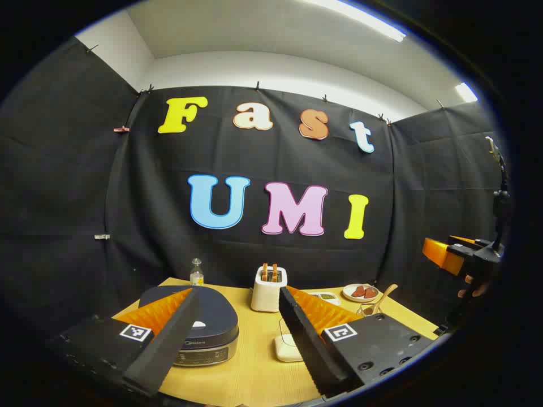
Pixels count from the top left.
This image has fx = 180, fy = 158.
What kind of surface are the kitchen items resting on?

A light wooden tabletop

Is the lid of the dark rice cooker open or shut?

The rice cooker's lid is shut.

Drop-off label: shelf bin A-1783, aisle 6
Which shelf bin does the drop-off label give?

A-1783

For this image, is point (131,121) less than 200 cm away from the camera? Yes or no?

Yes

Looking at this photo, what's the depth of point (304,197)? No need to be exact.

~97 cm

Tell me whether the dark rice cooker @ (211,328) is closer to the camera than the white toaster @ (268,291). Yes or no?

Yes

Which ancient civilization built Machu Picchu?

The Inca

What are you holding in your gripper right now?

Nothing, the gripper's fingers are apart and empty.

